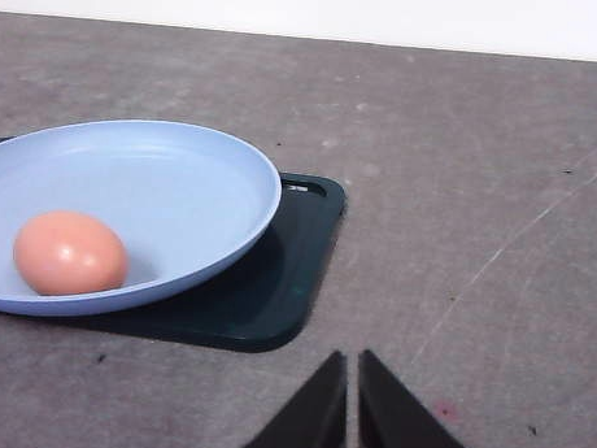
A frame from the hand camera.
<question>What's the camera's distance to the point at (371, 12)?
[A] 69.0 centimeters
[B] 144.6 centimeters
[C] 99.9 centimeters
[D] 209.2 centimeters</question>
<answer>A</answer>
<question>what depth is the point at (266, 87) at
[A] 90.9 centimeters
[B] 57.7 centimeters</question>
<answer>B</answer>
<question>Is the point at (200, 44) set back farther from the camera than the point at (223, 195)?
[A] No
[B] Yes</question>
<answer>B</answer>
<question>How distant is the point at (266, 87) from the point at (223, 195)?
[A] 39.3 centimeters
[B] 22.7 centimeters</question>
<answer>B</answer>
